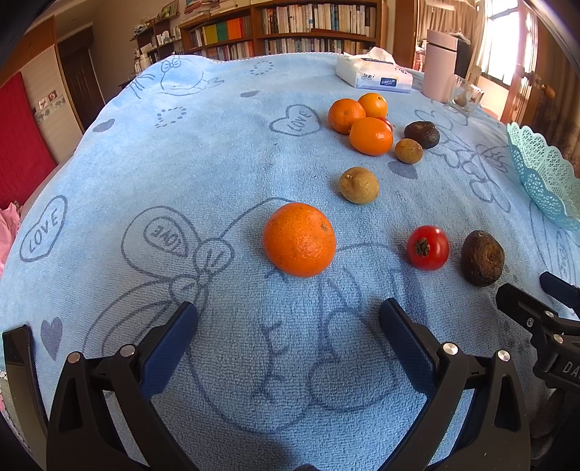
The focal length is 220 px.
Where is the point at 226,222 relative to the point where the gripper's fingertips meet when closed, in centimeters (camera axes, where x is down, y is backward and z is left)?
(-4.6, -1.5, 4.1)

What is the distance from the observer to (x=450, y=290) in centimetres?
10.8

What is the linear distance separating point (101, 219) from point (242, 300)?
0.159m

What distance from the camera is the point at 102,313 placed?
4.08 inches

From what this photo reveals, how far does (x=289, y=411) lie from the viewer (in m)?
0.079

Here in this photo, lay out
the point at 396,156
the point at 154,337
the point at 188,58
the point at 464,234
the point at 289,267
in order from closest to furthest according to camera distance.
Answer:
the point at 154,337
the point at 289,267
the point at 464,234
the point at 396,156
the point at 188,58

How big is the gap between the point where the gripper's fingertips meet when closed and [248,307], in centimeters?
2.8

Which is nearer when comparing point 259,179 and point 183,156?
point 259,179

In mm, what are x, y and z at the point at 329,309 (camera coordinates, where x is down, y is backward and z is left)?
(36, -109, -21)

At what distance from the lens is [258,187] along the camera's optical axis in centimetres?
16.5

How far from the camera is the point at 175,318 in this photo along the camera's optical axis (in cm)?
8.8

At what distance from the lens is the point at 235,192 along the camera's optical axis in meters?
0.163

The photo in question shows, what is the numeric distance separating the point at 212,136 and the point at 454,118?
381 mm

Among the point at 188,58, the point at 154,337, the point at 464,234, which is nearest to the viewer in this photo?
the point at 154,337

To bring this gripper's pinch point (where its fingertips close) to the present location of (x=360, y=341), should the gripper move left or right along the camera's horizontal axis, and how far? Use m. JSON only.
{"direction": "right", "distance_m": 0.036}

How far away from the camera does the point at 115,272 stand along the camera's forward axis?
12.2 centimetres

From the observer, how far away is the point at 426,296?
0.354 ft

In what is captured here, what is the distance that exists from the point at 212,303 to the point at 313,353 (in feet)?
0.191

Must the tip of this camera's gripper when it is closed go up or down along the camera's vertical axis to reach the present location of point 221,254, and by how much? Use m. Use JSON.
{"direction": "up", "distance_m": 0.025}

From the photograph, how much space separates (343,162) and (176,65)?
0.383 m

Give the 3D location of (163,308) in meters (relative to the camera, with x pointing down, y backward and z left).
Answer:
(0.039, -0.109, 0.071)

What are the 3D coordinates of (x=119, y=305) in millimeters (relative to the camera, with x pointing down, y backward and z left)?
(42, -108, 108)

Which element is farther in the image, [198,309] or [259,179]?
[259,179]

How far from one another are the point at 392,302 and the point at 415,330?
2.4 centimetres

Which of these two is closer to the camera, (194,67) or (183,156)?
(183,156)

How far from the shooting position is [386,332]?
9.5 centimetres

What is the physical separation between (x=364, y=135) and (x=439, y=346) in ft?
0.562
